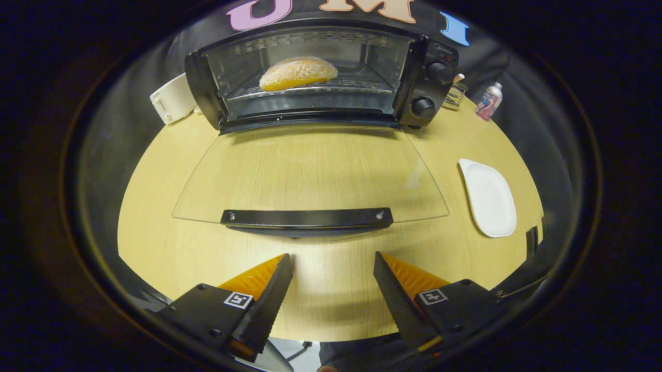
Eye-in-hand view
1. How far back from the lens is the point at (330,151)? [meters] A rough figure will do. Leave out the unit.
0.22
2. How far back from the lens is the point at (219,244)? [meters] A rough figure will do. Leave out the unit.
0.15
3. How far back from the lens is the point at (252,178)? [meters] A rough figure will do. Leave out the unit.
0.19
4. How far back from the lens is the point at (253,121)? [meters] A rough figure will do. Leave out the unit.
0.21
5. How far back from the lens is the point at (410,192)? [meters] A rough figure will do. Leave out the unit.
0.20
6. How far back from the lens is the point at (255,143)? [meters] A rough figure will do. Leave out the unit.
0.23
